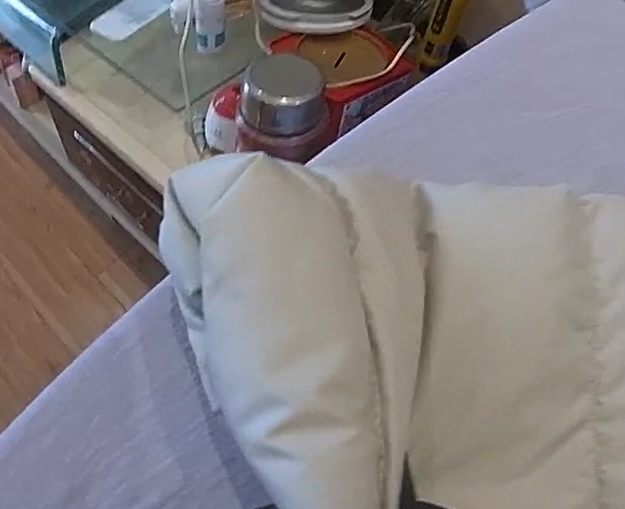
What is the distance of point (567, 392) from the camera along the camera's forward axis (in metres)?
0.126

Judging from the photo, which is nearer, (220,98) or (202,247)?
(202,247)

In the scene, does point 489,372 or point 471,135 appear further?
point 471,135

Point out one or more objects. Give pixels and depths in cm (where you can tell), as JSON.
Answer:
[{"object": "steel flask", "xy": [280, 102], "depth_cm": 49.1}, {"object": "low glass-topped cabinet", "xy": [120, 48]}]

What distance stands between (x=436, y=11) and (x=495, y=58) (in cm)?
47.0

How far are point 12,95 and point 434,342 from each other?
1166 millimetres

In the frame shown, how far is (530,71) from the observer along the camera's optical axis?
0.228 meters

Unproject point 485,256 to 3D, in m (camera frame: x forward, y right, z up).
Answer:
(0.137, 0.044, 0.000)

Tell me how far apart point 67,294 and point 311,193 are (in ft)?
3.005

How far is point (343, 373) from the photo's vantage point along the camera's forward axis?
0.100m

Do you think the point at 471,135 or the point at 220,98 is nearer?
the point at 471,135

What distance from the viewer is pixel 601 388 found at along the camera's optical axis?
0.129 metres

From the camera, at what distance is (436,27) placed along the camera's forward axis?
651 millimetres

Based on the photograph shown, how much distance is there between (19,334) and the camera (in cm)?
87.6

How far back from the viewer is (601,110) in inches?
8.70

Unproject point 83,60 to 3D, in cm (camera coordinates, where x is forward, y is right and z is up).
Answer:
(68.8, -31.9, 27.9)

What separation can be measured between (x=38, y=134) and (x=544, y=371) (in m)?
1.083

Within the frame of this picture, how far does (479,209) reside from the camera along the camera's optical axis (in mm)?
146
